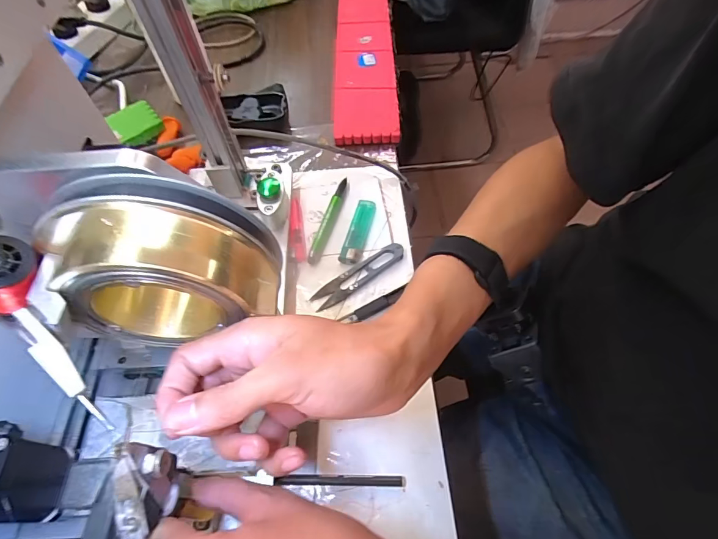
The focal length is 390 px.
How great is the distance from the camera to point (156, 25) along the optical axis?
0.28 meters

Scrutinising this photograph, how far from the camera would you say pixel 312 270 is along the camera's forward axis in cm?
39.1

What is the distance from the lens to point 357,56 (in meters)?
0.57

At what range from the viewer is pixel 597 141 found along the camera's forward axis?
0.28 meters

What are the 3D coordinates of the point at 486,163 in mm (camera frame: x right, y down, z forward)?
(434, -363, 1355)

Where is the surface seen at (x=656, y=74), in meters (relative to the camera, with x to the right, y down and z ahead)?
(0.181, -0.118, 0.243)

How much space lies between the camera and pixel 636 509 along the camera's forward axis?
318 mm

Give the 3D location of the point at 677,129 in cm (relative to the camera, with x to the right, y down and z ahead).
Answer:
(19.3, -8.5, 24.2)

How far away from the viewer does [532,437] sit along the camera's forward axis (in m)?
0.41

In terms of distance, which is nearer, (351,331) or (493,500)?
(351,331)

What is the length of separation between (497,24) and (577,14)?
2.548 feet

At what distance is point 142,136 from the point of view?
483 millimetres

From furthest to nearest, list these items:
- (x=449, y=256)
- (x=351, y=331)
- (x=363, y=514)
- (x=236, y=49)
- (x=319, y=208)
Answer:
(x=236, y=49) > (x=319, y=208) > (x=363, y=514) > (x=449, y=256) > (x=351, y=331)

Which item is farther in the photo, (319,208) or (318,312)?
(319,208)

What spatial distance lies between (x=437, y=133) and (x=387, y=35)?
3.421 feet

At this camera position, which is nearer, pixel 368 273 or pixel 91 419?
pixel 91 419

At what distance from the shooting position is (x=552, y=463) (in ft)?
1.29

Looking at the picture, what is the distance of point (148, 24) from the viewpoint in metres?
0.28

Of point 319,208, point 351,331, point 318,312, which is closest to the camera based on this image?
point 351,331

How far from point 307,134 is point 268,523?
44.5cm

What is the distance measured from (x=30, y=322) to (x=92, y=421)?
0.448 ft

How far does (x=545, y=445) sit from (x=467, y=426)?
0.283 ft

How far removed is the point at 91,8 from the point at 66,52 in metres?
0.16
